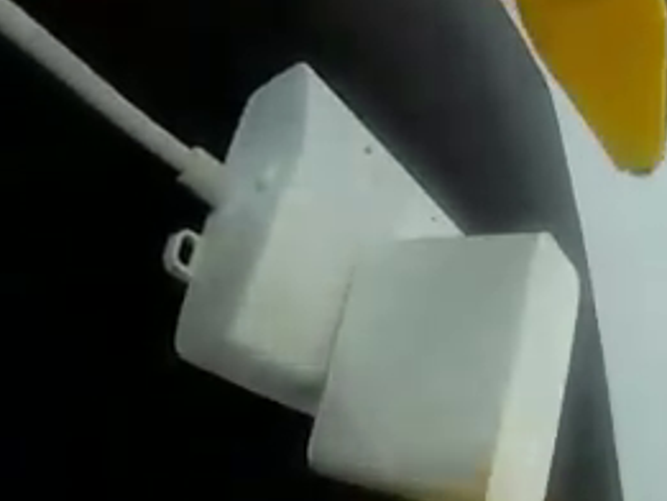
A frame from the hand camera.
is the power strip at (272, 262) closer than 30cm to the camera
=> yes
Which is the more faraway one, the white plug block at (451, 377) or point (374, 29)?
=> point (374, 29)
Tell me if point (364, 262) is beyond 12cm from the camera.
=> yes
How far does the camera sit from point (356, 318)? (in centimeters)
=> about 14.0cm
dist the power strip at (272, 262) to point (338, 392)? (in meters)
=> about 0.036m
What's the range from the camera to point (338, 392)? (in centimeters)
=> about 13.1cm
